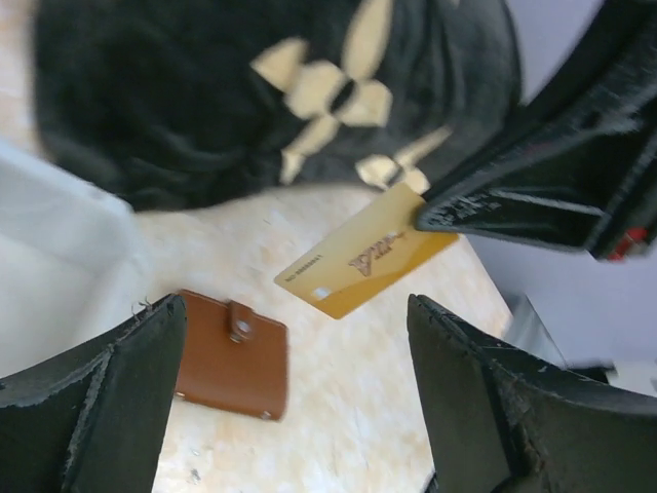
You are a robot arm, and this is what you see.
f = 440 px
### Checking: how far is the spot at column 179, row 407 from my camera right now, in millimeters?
303 millimeters

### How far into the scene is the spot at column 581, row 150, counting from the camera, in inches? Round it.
8 inches

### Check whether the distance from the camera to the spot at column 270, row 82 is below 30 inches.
yes

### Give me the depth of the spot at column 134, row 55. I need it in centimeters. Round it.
30 centimeters

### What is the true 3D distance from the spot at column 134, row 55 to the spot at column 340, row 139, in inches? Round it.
8 inches

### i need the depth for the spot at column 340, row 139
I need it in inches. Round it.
17 inches

